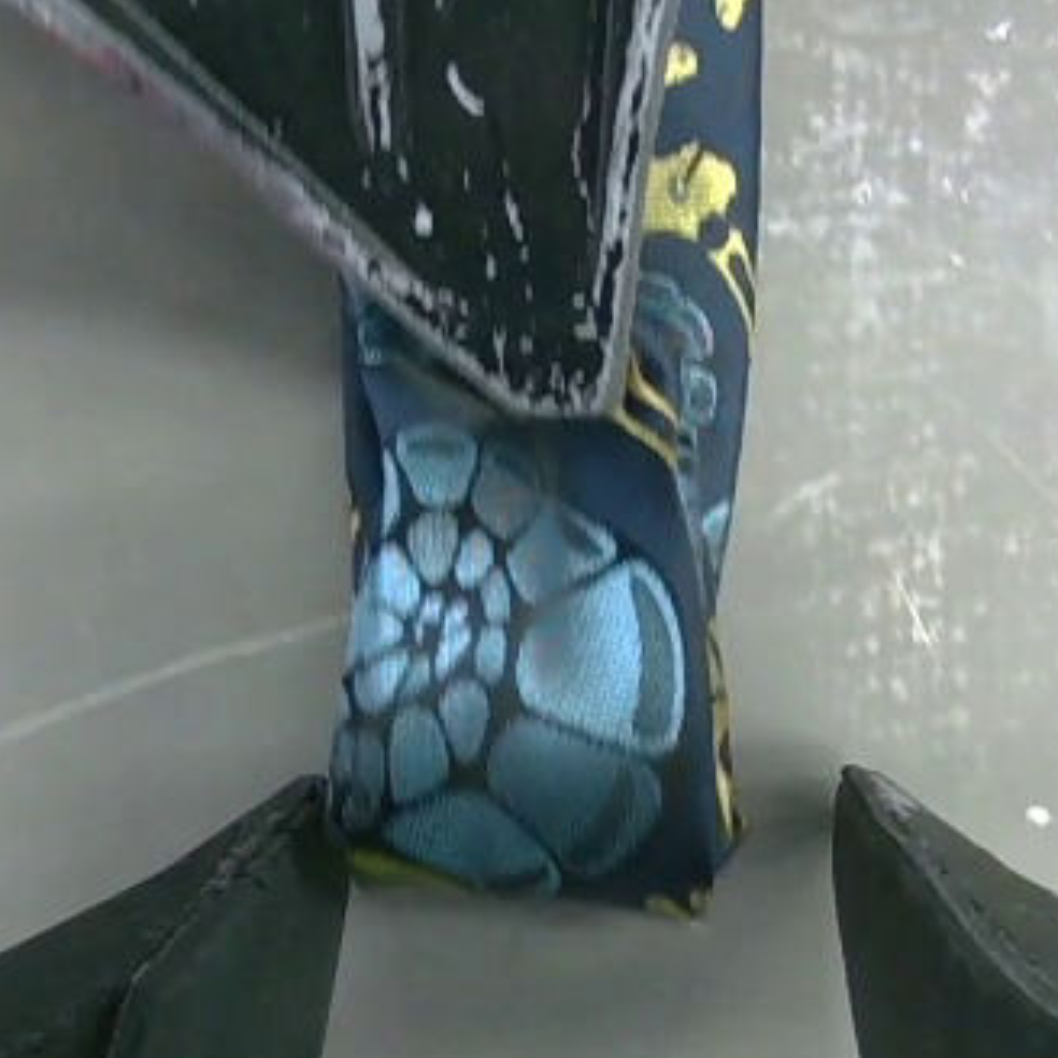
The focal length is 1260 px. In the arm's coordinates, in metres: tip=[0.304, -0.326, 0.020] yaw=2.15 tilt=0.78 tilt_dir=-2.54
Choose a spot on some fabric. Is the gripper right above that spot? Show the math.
Fabric: at (537, 737)
Going straight down, the gripper lands at: (585, 805)
Error right in the picture ≈ -0.003 m
Error up in the picture ≈ 0.013 m
Picture right, in the arm's axes = (cos(yaw), sin(yaw)) = (cos(2.15), sin(2.15)) = (-0.547, 0.837)
Picture up, in the arm's axes = (-sin(yaw), cos(yaw)) = (-0.837, -0.547)
Move = error right · picture right + error up · picture up = -0.003 · (-0.547, 0.837) + 0.013 · (-0.837, -0.547) = (-0.009, -0.010) m
Goal = tip + move = (0.304, -0.326) + (-0.009, -0.010) = (0.295, -0.336) m
Length of the move = √((-0.009)² + (-0.010)²) = 0.013 m
Lined up (within 0.02 m)? 0.013 < 0.02, so yes
